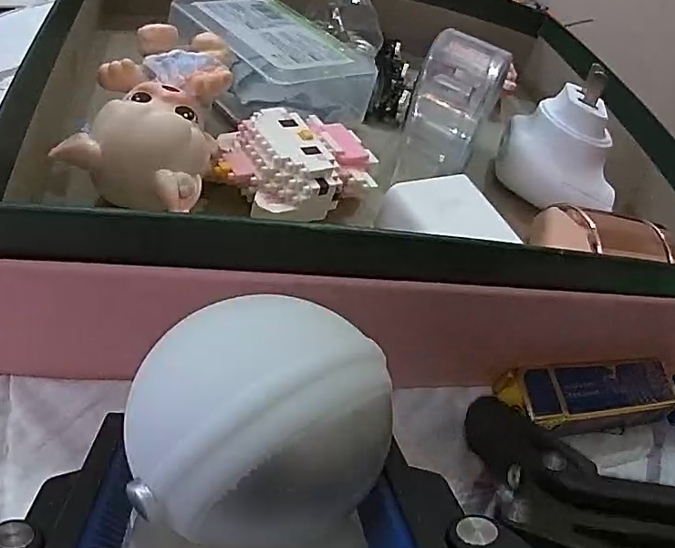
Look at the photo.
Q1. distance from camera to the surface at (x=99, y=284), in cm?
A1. 11.1 cm.

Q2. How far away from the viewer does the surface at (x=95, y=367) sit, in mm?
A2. Close to 131 mm.

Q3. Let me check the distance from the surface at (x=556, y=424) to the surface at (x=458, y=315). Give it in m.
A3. Straight line: 0.057 m.

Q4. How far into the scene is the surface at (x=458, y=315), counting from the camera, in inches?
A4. Around 5.5 in.

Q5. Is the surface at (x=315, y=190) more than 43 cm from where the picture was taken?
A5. no

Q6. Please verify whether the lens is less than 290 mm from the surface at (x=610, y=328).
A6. yes

